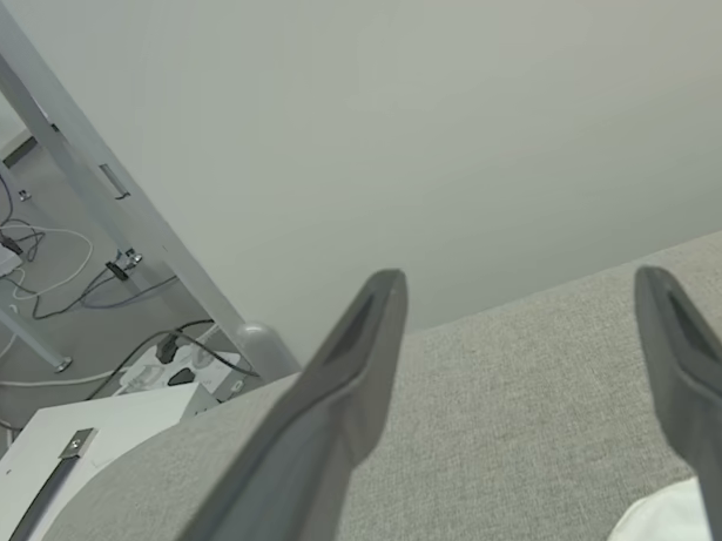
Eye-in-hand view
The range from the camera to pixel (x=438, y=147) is 508 millimeters.
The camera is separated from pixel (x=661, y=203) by 520 millimeters.
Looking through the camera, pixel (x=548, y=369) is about 285 millimeters away.
